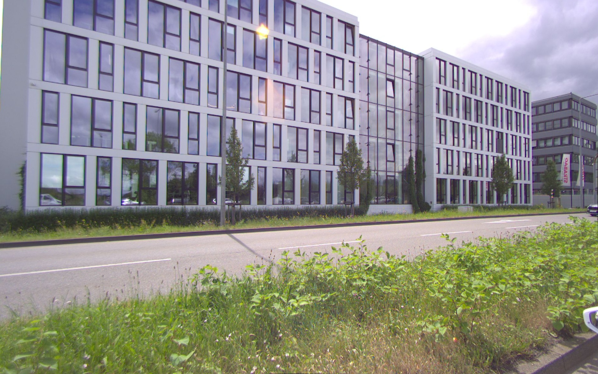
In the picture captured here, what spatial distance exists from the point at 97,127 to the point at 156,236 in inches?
531

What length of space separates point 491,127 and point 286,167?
104 feet

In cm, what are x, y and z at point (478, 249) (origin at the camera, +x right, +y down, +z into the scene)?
(313, 102, 542)

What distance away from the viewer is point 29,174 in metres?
17.4

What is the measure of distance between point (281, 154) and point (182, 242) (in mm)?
17832

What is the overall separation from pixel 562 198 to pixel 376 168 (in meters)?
42.4

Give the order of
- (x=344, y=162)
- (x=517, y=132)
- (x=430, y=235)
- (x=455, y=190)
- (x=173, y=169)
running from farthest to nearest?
(x=517, y=132)
(x=455, y=190)
(x=173, y=169)
(x=344, y=162)
(x=430, y=235)

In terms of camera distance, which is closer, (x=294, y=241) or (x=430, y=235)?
(x=294, y=241)

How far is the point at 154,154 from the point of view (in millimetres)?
20826

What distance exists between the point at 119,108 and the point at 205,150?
5.93 metres

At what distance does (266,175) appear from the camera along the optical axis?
82.4 feet

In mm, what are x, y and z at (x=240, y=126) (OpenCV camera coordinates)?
(-4760, -4751, 24064)

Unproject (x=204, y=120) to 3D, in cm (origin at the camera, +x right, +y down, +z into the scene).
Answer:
(-714, -483, 2256)

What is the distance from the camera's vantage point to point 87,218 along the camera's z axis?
17974 millimetres

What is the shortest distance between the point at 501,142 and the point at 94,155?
164 feet

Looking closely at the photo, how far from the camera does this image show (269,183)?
2526 cm

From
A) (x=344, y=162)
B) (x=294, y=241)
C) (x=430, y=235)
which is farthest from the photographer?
(x=344, y=162)

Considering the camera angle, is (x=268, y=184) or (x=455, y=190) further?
(x=455, y=190)

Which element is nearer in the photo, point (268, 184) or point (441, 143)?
point (268, 184)

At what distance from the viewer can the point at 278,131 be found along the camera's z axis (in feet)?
85.8

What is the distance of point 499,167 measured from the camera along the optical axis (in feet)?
112

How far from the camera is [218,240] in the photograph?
29.4 feet

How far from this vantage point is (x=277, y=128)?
25.7m
